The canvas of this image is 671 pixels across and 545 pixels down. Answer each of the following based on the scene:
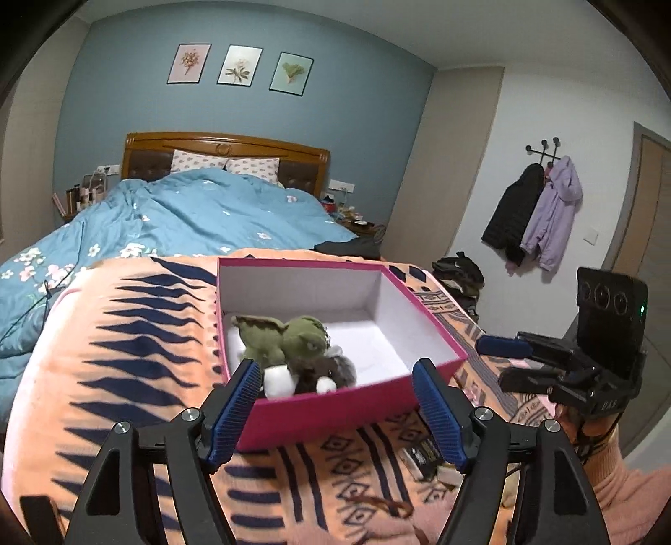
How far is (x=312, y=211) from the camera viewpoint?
1517mm

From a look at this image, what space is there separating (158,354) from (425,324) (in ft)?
1.264

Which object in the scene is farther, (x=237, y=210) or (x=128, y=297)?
(x=237, y=210)

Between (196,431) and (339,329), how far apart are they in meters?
0.383

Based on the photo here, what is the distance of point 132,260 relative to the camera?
0.453m

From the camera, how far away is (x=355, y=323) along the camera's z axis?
1.541ft

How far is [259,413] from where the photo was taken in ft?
0.616

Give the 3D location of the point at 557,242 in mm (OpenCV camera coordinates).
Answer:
(1252, -307, 1056)

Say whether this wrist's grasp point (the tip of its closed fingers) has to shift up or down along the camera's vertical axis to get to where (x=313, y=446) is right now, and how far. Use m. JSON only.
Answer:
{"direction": "down", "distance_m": 0.135}

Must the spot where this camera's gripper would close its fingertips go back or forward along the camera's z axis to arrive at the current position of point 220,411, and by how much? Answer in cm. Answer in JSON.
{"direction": "back", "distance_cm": 5.7}

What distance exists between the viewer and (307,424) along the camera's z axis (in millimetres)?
229

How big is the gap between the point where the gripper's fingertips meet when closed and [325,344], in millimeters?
211

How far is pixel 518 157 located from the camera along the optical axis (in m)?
1.277

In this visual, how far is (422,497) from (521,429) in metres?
0.248

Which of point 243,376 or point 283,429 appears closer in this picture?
point 243,376

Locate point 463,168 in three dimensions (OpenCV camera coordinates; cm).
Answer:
(101.4, -102.9, 172.8)

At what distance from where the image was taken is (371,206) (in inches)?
97.04

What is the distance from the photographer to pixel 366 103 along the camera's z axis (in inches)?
72.36

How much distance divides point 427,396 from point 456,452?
0.108 ft

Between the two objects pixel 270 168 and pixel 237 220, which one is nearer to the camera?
pixel 237 220

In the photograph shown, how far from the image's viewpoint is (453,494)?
0.225 metres

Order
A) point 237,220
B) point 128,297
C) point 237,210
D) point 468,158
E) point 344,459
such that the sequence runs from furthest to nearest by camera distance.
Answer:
1. point 468,158
2. point 237,210
3. point 237,220
4. point 128,297
5. point 344,459

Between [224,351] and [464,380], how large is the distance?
1.327ft

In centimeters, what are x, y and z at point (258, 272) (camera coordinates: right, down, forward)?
(-11.9, -3.6, 37.5)

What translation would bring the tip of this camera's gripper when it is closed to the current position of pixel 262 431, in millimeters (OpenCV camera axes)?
(-69, 90, 79)

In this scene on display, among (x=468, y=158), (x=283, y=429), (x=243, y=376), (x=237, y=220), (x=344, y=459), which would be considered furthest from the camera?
(x=468, y=158)

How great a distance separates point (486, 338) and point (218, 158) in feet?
6.697
